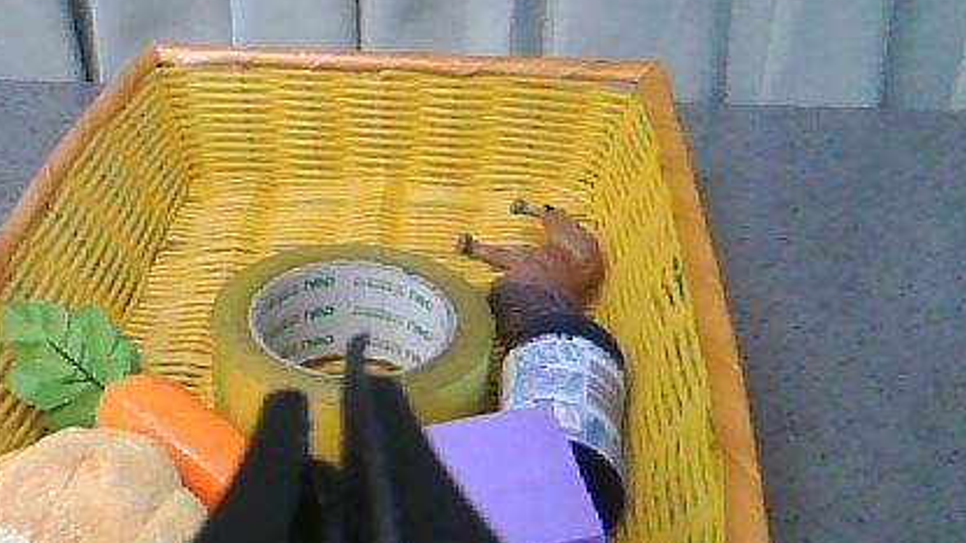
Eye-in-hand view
Prompt: To end up at the purple block at pixel x=510, y=460, should the tape be nudged left or right?
Response: right

Prompt: Starting from the purple block at pixel x=510, y=460, which way in the image do you go to reach the tape: up or down?
Response: up

